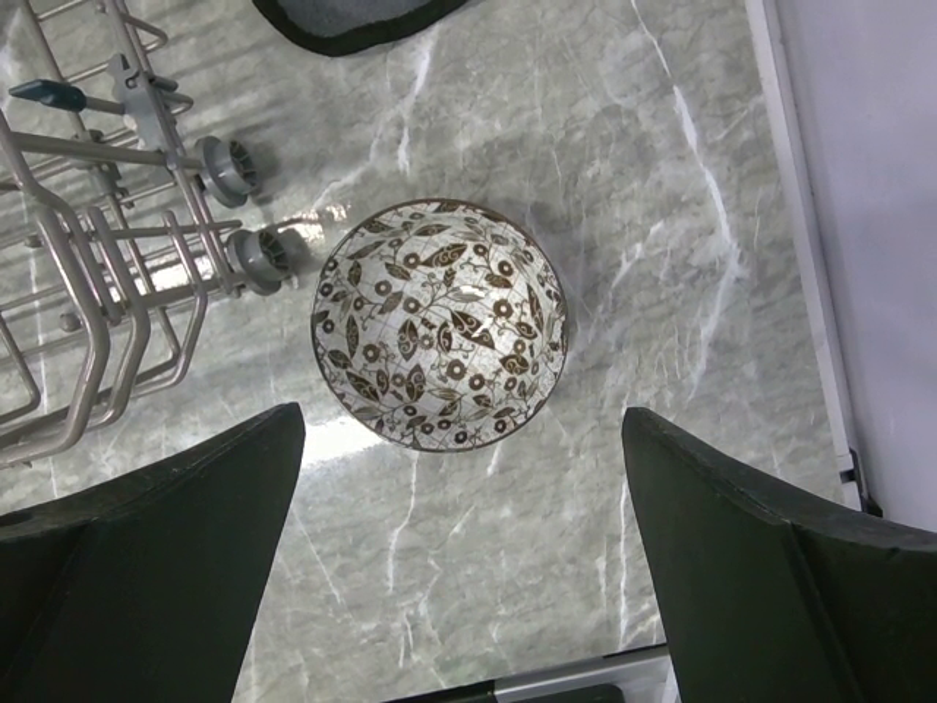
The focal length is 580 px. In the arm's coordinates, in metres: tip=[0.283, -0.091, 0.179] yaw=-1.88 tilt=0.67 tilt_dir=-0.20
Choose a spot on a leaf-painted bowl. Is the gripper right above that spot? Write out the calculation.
Leaf-painted bowl: at (441, 308)
Spot straight below the gripper: (497, 320)
Offset right in the picture ≈ -0.031 m
Offset up in the picture ≈ 0.005 m
Picture right, in the arm's axes = (cos(yaw), sin(yaw)) = (cos(-1.88), sin(-1.88)) = (-0.304, -0.953)
Picture up, in the arm's axes = (-sin(yaw), cos(yaw)) = (0.953, -0.304)
Move = offset right * picture right + offset up * picture up = -0.031 * (-0.304, -0.953) + 0.005 * (0.953, -0.304) = (0.014, 0.028) m
Goal = tip + move = (0.283, -0.091) + (0.014, 0.028) = (0.297, -0.063) m
Length of the move = sqrt(0.014^2 + 0.028^2) = 0.031 m
Lined up (within 0.02 m)? 0.031 >= 0.02, so no
